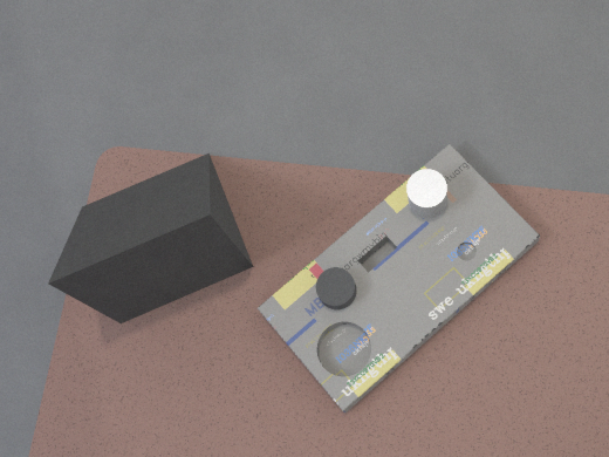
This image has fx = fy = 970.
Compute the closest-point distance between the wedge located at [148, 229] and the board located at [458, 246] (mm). 28 millimetres.
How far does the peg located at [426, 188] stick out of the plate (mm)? 26 millimetres.
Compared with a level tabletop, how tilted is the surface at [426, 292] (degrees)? 0 degrees.
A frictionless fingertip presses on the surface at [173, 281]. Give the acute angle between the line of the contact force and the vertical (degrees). 90 degrees.
